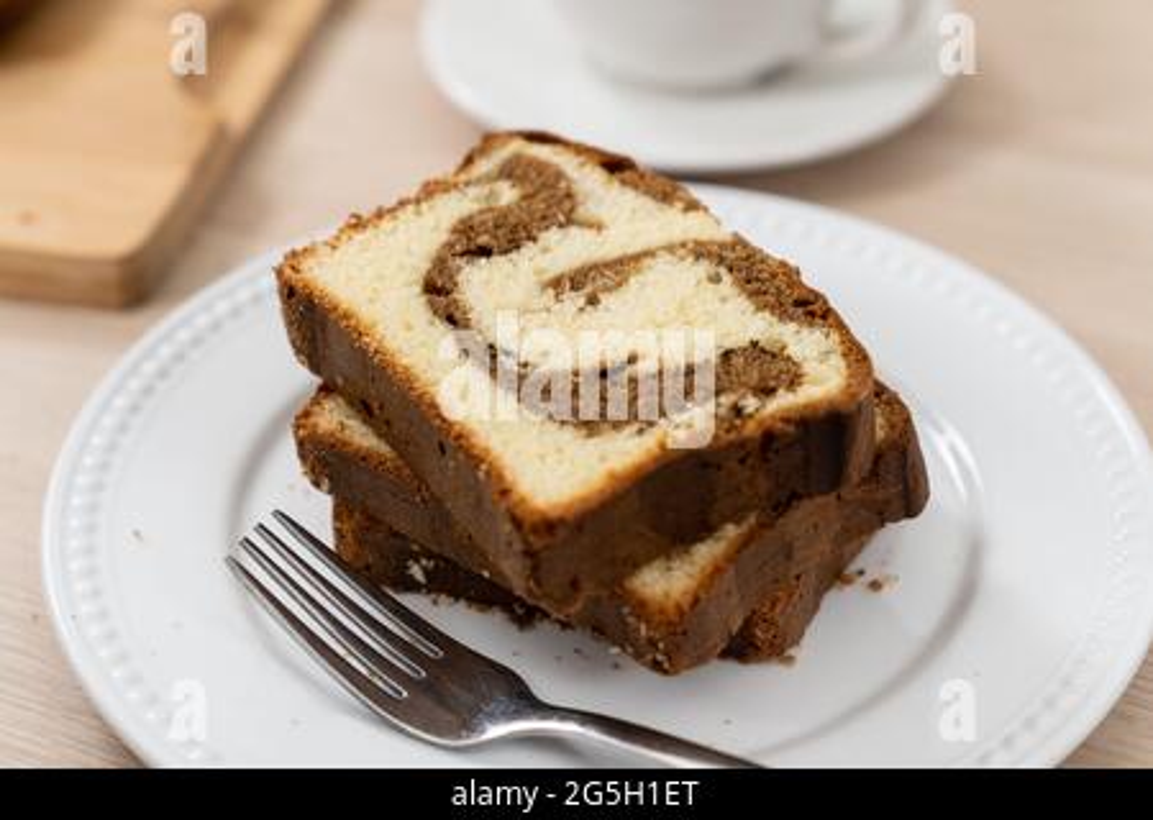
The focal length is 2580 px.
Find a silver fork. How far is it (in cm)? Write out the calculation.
Pixel: (416, 659)
Edge pixels: (231, 562), (749, 762)
Size in pixels = sqrt((749 - 231)^2 + (762 - 562)^2) = 555 px
True size: about 9.0 cm
Depth = focal length * true size / size in pixels = 2580 * 9.0 / 555 = 41.8 cm
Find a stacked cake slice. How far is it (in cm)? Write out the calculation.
Pixel: (590, 406)
Edge pixels: (278, 272), (877, 529)
Size in pixels = sqrt((877 - 278)^2 + (529 - 272)^2) = 652 px
True size: about 11.0 cm
Depth = focal length * true size / size in pixels = 2580 * 11.0 / 652 = 43.5 cm
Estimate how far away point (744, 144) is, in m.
0.56
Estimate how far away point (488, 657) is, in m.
0.43
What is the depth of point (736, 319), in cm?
44.2
